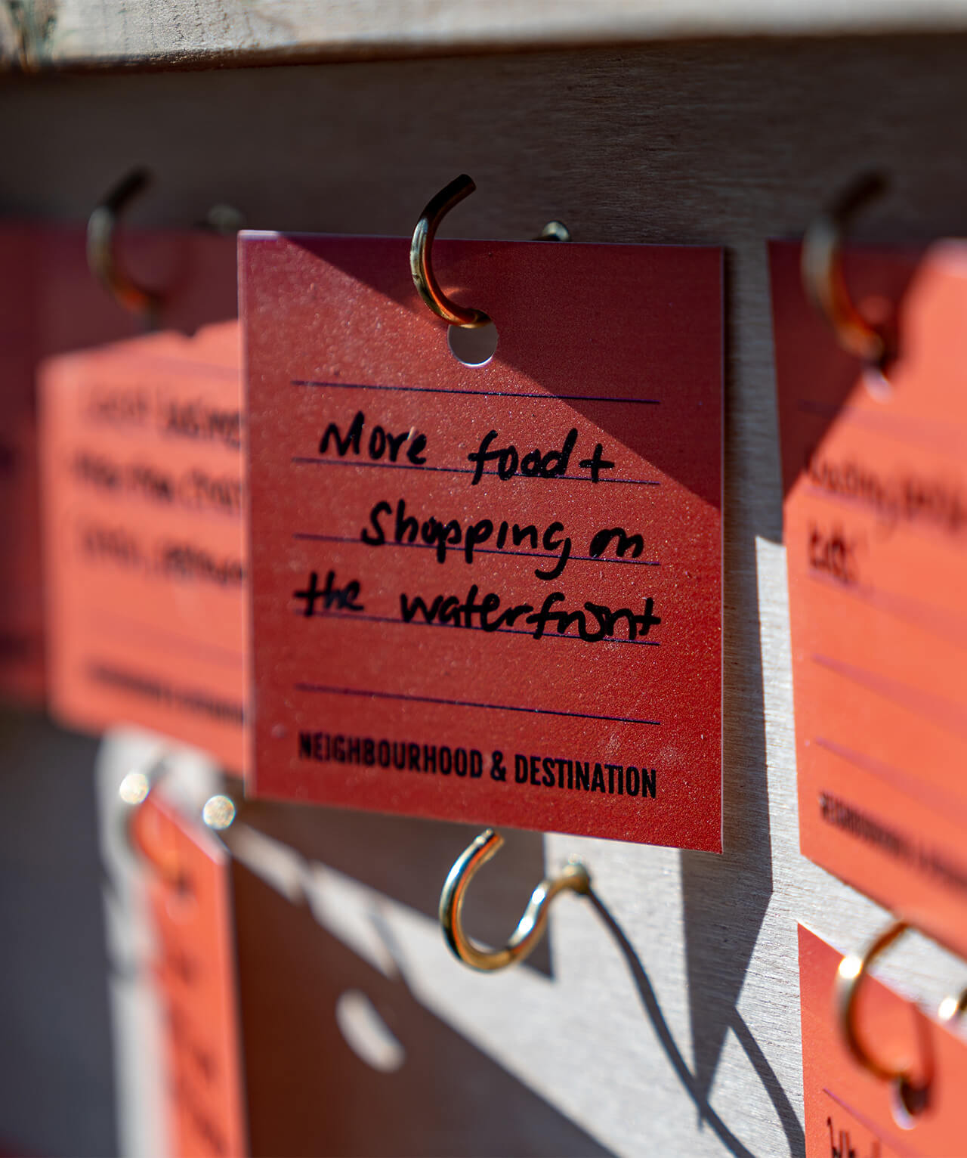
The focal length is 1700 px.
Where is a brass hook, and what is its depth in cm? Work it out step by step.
Location: (834, 277)
Edge pixels: (836, 198), (853, 354)
Apparent size = √((853 − 836)² + (354 − 198)²) = 157 px
Real size ≈ 2.2 cm
Depth = focal length × real size / apparent size = 1700 × 2.2 / 157 = 23.8 cm
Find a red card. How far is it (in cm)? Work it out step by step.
Location: (489, 535)
Edge pixels: (443, 243), (536, 827)
Apparent size = √((536 − 443)² + (827 − 243)²) = 591 px
Real size ≈ 9.7 cm
Depth = focal length × real size / apparent size = 1700 × 9.7 / 591 = 27.9 cm
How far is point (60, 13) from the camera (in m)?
0.291
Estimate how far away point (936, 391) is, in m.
0.235
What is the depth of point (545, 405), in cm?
27.2
